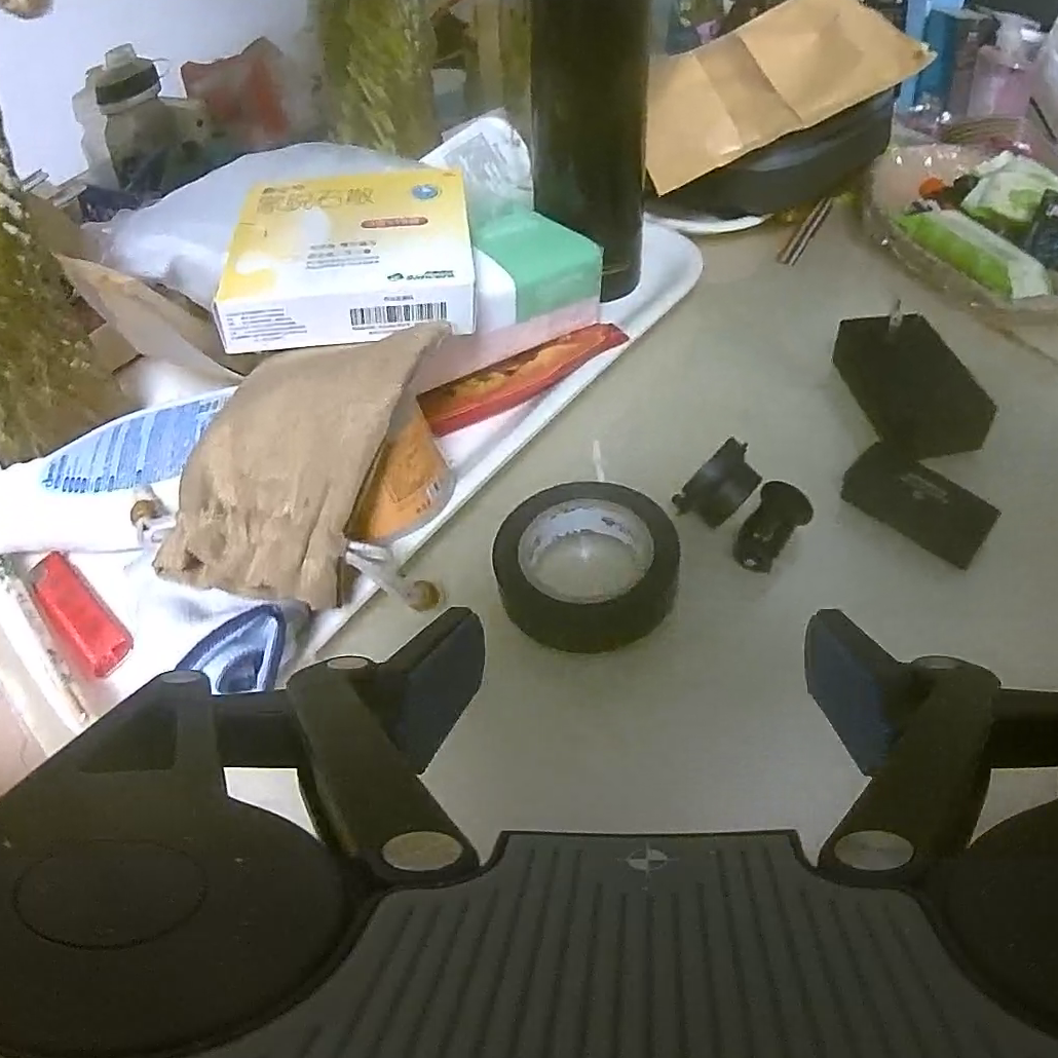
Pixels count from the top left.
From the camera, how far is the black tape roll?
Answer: 274 mm
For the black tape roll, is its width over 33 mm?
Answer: yes
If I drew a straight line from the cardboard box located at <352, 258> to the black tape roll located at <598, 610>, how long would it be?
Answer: 176 mm
